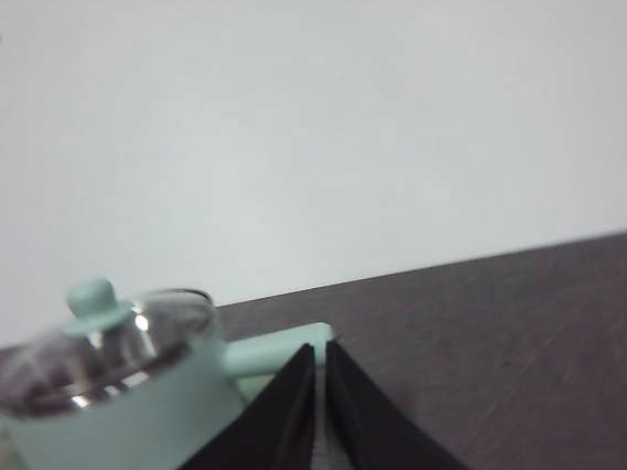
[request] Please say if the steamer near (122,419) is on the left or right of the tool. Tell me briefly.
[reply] The steamer near (122,419)? left.
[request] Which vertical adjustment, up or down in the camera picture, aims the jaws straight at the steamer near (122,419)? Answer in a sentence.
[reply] That's a move down.
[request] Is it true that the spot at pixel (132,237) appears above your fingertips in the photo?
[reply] Yes.
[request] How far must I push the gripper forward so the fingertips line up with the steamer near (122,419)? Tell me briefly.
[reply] Around 14.1cm to go.
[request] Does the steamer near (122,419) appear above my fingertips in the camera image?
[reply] No.
